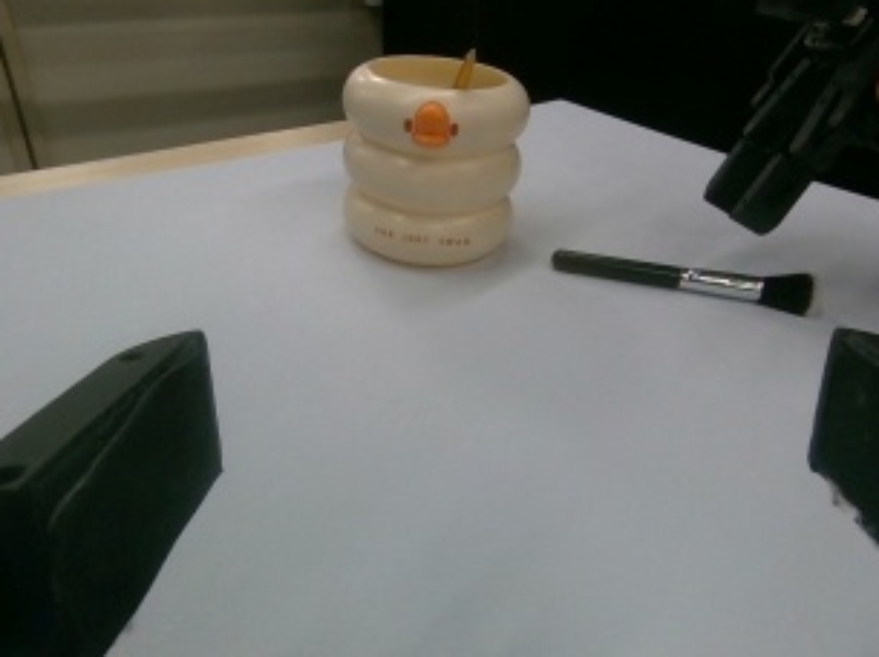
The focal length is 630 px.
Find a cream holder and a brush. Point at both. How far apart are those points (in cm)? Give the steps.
Cream holder: at (430, 145), depth ≈ 31.1 cm
Brush: at (782, 292), depth ≈ 34.9 cm
Gap across the image ≈ 20.9 cm
Depth gap = 34.9 - 31.1 = 3.8 cm
Straight-line distance = √(gap across the image² + depth gap²) = √(20.9² + 3.8²) = 21.2 cm
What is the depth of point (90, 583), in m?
0.06
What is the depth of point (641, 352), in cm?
30.6
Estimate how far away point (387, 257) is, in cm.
35.7
